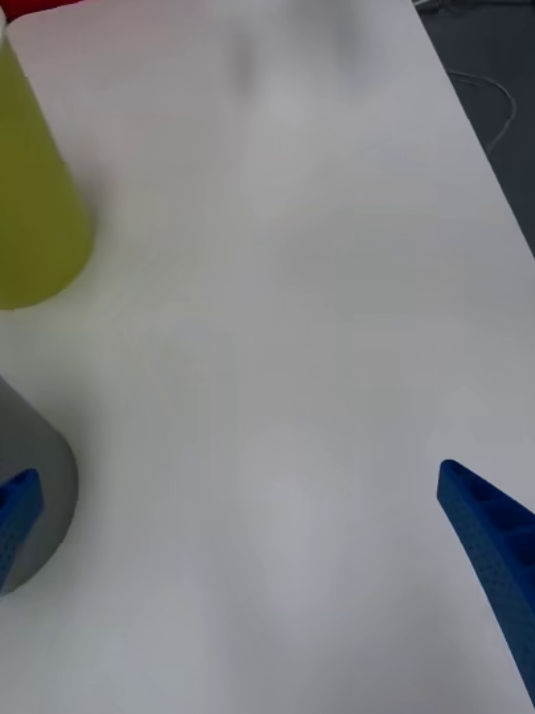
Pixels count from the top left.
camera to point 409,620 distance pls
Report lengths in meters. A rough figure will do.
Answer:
around 0.37 meters
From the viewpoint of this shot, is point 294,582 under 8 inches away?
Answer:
no
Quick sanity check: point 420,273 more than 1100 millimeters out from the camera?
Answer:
no
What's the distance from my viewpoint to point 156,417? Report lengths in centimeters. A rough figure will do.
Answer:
around 46 centimeters
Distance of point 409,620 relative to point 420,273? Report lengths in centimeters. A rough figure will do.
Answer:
around 29 centimeters
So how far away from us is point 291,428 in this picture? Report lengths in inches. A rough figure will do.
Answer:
around 17 inches
